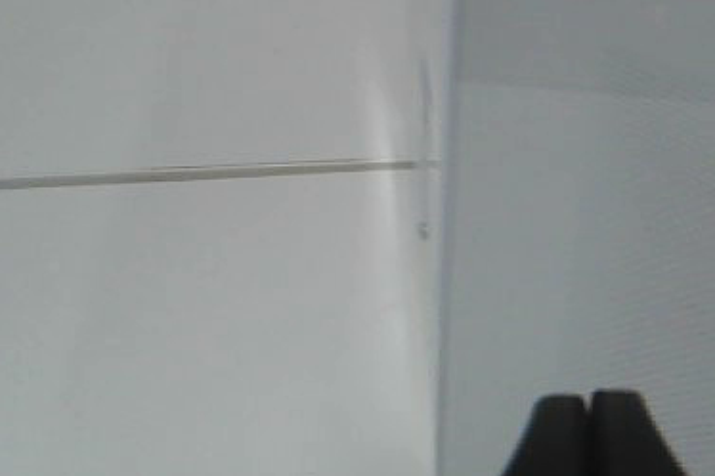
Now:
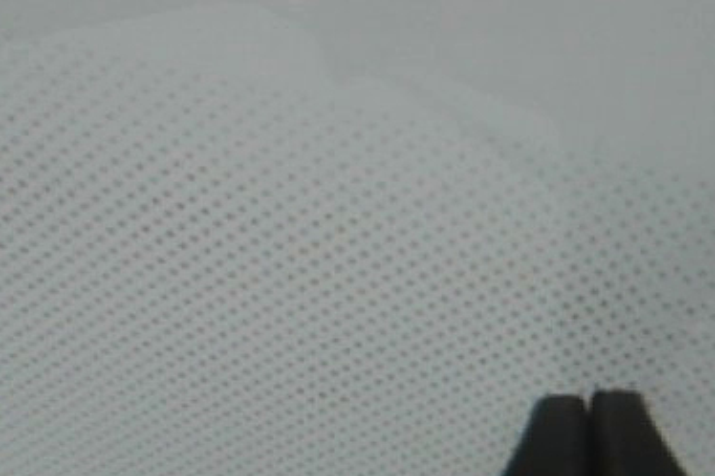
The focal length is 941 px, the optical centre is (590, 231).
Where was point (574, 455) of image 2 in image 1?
on the gripper
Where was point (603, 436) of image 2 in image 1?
on the gripper
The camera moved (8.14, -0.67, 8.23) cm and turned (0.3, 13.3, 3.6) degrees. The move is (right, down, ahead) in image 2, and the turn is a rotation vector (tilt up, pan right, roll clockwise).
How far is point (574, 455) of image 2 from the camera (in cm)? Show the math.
Same point in image 1: it moves with the camera, so can't triangulate
Estimated depth ≈ 9.9 cm
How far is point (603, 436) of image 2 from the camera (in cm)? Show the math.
Same point in image 1: it moves with the camera, so can't triangulate
Estimated depth ≈ 10.4 cm
